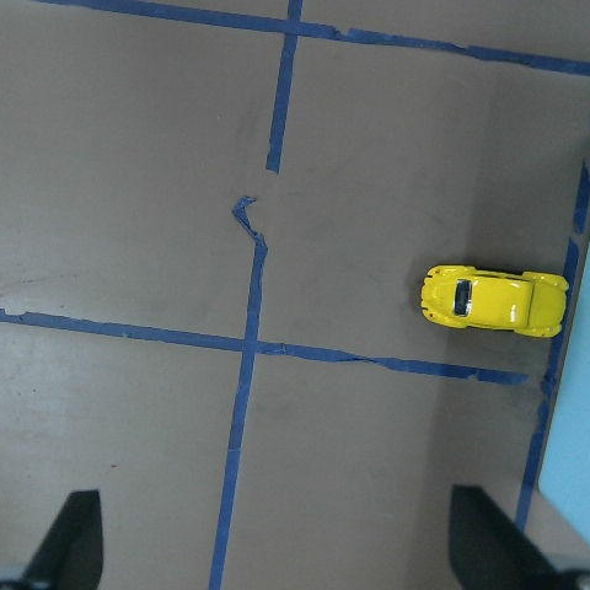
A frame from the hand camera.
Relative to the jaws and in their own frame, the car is 176 mm to the right, 32 mm up and 246 mm forward.
